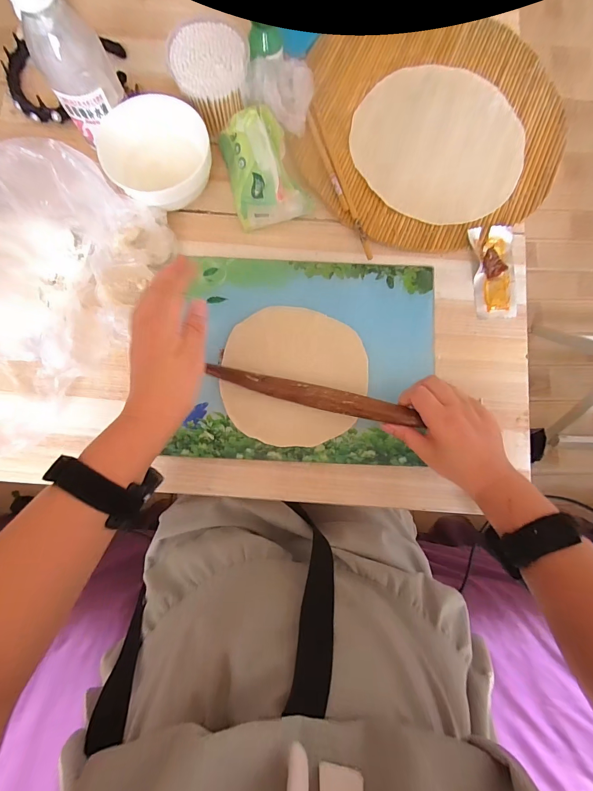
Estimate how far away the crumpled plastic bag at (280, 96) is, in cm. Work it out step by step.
Edge pixels: (294, 58), (294, 135)
Physical size ~ 9.3 cm
Apparent size = 135 - 58 = 77 px
Focal length ~ 340 px
Depth = focal length * physical size / apparent size = 340 * 9.3 / 77 = 41.1 cm
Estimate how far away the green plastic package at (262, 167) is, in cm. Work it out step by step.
Edge pixels: (238, 112), (281, 223)
Physical size ~ 14.6 cm
Apparent size = sqrt((281 - 238)**2 + (223 - 112)**2) = 119 px
Depth = focal length * physical size / apparent size = 340 * 14.6 / 119 = 41.7 cm
